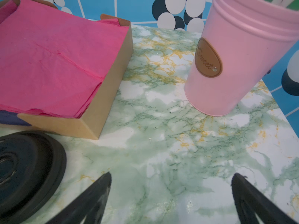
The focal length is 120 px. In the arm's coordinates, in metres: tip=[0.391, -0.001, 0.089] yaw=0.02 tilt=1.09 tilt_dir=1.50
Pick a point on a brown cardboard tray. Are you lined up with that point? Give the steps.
Brown cardboard tray: pixel (89, 124)
Spot straight below the gripper: (157, 190)
Gap right in the picture ≈ -0.088 m
Gap up in the picture ≈ 0.059 m
Picture right, in the arm's axes = (cos(yaw), sin(yaw)) = (cos(0.02), sin(0.02)) = (1.000, 0.020)
Picture up, in the arm's axes = (-sin(yaw), cos(yaw)) = (-0.020, 1.000)
Move = gap right · picture right + gap up · picture up = -0.088 · (1.000, 0.020) + 0.059 · (-0.020, 1.000) = (-0.089, 0.057) m
Target = tip + move = (0.391, -0.001) + (-0.089, 0.057) = (0.302, 0.056) m
Length of the move = √((-0.089)² + 0.057²) = 0.106 m
Lined up (within 0.02 m)? 0.106 ≥ 0.02, so no
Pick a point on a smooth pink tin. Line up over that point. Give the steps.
Smooth pink tin: pixel (233, 67)
Spot straight below the gripper: (157, 190)
Gap right in the picture ≈ 0.079 m
Gap up in the picture ≈ 0.119 m
Picture right, in the arm's axes = (cos(yaw), sin(yaw)) = (cos(0.02), sin(0.02)) = (1.000, 0.020)
Picture up, in the arm's axes = (-sin(yaw), cos(yaw)) = (-0.020, 1.000)
Move = gap right · picture right + gap up · picture up = 0.079 · (1.000, 0.020) + 0.119 · (-0.020, 1.000) = (0.077, 0.121) m
Target = tip + move = (0.391, -0.001) + (0.077, 0.121) = (0.468, 0.120) m
Length of the move = √(0.077² + 0.121²) = 0.143 m
Already lined up (within 0.02 m)? 0.143 ≥ 0.02, so no
